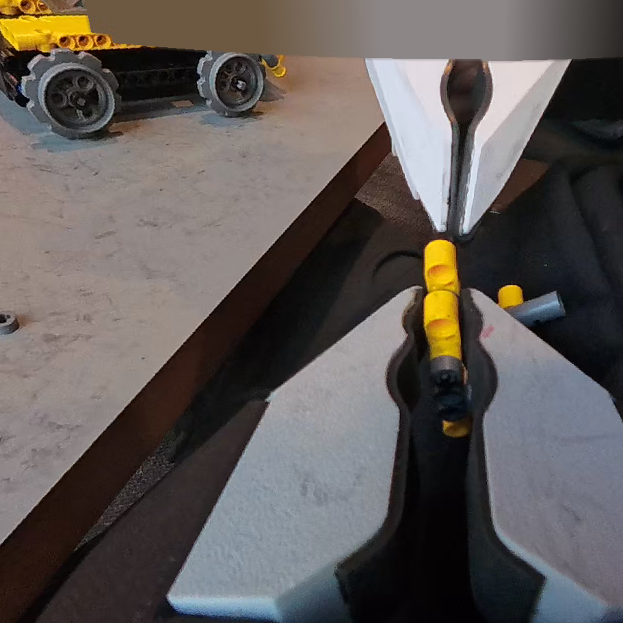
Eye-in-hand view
closest to cam between point (401,202) and point (14,582)?
point (14,582)
Okay, point (17,499) versus point (115,621): which one's closer to the camera?
point (115,621)
Which one is more in the foreground, point (24,156) or point (390,510)?
point (390,510)
Estimate how far from the lens point (580,560) is. (in cm) Round it. Write numbers in words.
six centimetres
What distance is there between point (17,499) and point (14,582) (cm)? Round it. Write numbers in words.
two centimetres
